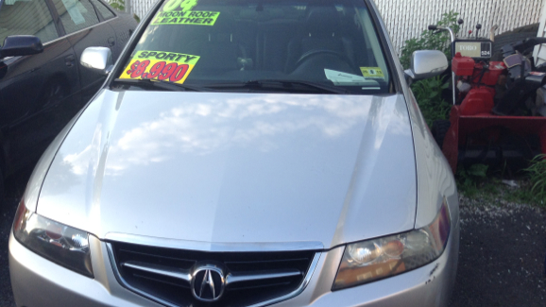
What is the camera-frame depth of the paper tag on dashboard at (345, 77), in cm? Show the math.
Opposite edges: (324, 73), (366, 82)
True span parallel to the image plane ≈ 22.1 cm
Span in pixels = √((366 − 324)² + (82 − 73)²) = 43 px
Focal length ≈ 550 px
Distance from the camera = focal length × true span / span in pixels = 550 × 22.1 / 43 = 282.7 cm
